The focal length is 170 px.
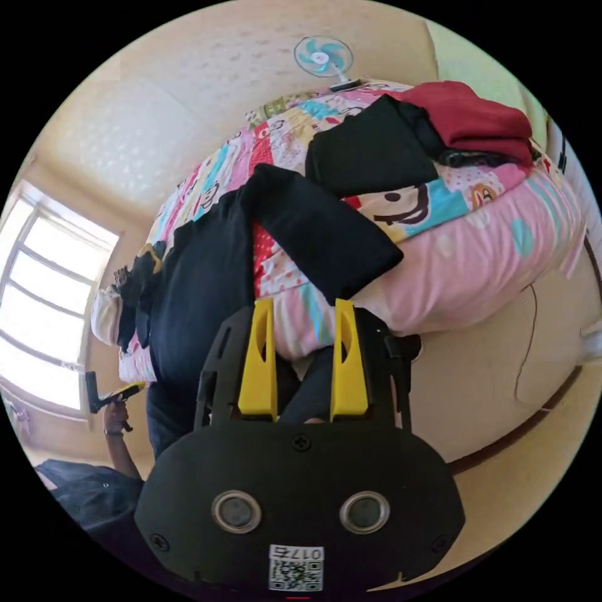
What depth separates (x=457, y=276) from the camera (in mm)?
167

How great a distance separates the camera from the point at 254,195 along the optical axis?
0.319 m

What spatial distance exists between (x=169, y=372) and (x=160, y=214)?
5.240 feet

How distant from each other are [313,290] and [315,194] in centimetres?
16.4

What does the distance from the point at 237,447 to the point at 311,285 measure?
0.214 metres

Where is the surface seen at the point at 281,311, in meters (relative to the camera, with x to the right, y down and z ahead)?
(-0.029, 0.006, 0.253)

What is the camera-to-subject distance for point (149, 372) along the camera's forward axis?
1.544 feet

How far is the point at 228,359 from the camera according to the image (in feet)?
0.248

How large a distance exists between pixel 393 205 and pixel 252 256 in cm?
25.0

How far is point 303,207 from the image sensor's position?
10.25 inches

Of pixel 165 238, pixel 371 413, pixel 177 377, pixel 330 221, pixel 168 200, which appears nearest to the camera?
pixel 371 413

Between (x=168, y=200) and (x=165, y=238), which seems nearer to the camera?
(x=165, y=238)

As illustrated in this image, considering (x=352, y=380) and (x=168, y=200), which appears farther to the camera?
(x=168, y=200)

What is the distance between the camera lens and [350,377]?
0.227 ft

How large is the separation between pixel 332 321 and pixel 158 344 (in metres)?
0.523

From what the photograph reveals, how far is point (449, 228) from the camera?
0.565 ft

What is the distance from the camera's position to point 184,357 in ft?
1.150

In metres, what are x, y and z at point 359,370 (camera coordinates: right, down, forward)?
(0.025, 0.027, 0.072)

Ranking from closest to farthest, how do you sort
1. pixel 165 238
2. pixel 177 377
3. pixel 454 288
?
pixel 454 288, pixel 177 377, pixel 165 238

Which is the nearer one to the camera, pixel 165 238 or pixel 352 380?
pixel 352 380

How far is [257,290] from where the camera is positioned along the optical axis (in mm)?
277

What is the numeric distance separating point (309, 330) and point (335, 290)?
0.068 meters

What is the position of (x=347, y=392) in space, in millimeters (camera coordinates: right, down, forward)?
(18, 33, 64)
